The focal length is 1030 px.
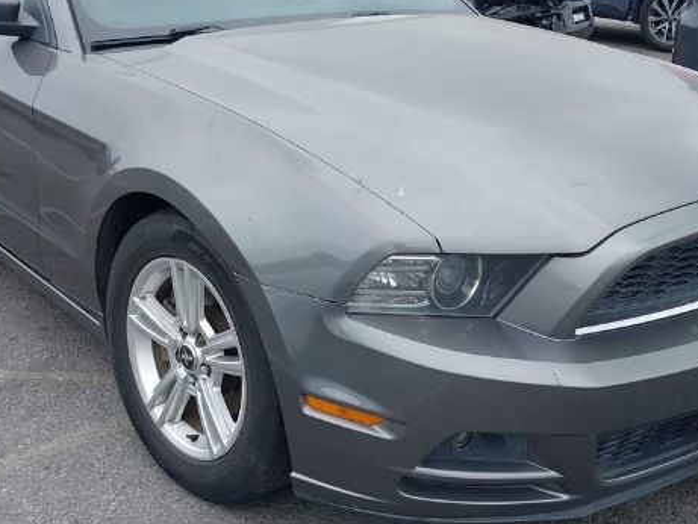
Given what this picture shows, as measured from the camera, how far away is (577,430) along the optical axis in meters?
2.08

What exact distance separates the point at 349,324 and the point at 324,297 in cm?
7

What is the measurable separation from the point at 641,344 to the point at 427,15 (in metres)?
1.82

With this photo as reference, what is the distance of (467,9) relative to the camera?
3880mm

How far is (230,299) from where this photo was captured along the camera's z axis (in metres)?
2.33

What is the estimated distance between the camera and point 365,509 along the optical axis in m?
2.23

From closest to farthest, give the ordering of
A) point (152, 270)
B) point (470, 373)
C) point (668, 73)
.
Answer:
point (470, 373)
point (152, 270)
point (668, 73)

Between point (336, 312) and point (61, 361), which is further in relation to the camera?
point (61, 361)

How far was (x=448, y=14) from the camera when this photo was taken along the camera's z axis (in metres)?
3.71

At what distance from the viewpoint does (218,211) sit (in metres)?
2.30

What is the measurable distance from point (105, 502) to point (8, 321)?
1.32 m

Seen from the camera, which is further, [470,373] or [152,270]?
[152,270]

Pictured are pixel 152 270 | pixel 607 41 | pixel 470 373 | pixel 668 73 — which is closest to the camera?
pixel 470 373

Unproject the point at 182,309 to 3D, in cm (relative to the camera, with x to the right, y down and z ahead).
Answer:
(-41, 12, 256)

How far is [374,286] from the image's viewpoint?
6.89 ft

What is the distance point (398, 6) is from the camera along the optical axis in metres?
3.67

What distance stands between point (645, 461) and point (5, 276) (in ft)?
9.31

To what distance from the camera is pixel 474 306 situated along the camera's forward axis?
210cm

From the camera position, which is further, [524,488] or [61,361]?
[61,361]

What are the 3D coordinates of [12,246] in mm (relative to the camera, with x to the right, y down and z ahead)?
(-1106, -53, 3365)

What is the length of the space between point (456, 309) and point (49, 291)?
5.22ft

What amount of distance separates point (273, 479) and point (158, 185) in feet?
2.47

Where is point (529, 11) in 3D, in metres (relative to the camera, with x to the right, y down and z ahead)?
(1.32, -1.84, 7.56)
